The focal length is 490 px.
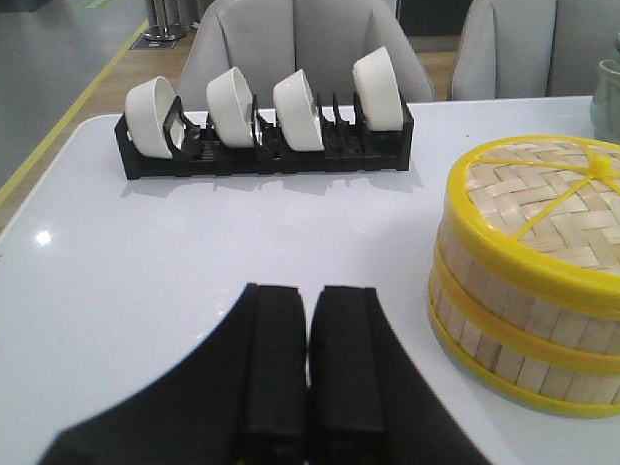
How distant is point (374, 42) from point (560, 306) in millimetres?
723

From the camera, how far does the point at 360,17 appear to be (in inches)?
36.78

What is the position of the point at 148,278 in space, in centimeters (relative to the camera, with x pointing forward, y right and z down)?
(53.8, -17.6, 5.0)

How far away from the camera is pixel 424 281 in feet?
1.730

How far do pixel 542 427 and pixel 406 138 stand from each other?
40.2 centimetres

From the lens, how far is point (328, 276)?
535 mm

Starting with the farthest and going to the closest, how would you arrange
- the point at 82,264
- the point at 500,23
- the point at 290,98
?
the point at 500,23
the point at 290,98
the point at 82,264

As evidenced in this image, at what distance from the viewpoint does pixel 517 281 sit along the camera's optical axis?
1.167 ft

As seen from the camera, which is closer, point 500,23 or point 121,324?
point 121,324

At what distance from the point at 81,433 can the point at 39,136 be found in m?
2.825

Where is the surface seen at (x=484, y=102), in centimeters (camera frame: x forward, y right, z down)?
(87.6, 31.3, -23.4)

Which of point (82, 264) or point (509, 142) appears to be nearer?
point (509, 142)

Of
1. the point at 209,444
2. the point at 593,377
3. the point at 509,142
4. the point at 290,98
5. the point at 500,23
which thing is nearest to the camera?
the point at 209,444

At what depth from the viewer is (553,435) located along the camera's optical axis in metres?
0.393

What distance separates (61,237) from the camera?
23.43 inches

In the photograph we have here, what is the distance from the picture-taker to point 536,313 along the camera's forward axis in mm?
358

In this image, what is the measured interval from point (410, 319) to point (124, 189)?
0.426 m

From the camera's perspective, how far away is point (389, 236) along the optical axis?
58.9 cm

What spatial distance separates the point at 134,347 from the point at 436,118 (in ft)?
1.998

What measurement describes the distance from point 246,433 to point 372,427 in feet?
0.062

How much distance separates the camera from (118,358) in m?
0.456

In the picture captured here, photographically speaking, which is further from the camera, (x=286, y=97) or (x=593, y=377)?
(x=286, y=97)

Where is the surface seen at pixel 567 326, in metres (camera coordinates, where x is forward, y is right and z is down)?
(0.351, 0.181, 0.066)
